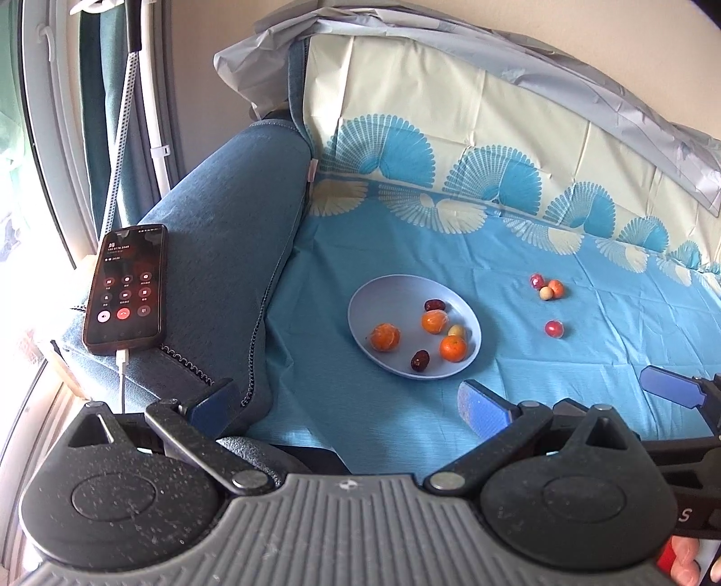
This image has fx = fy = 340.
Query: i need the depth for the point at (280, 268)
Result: 53.9 cm
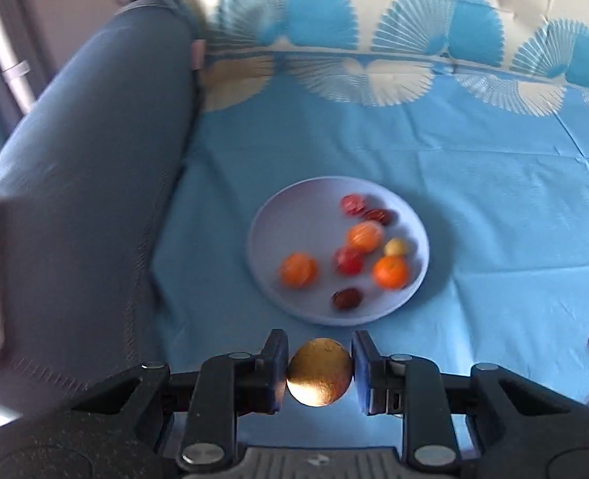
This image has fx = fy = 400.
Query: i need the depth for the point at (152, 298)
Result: 40.5 cm
